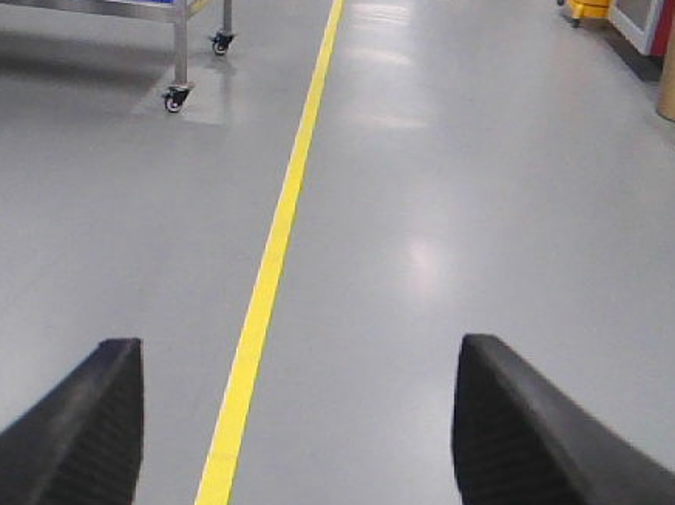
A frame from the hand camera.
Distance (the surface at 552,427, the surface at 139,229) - 2.07m
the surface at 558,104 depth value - 3.25m
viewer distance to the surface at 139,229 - 2.08m
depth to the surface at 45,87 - 2.91m
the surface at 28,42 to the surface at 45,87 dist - 0.60m
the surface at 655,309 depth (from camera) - 2.01m
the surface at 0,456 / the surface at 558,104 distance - 3.36m
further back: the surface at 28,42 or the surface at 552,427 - the surface at 28,42
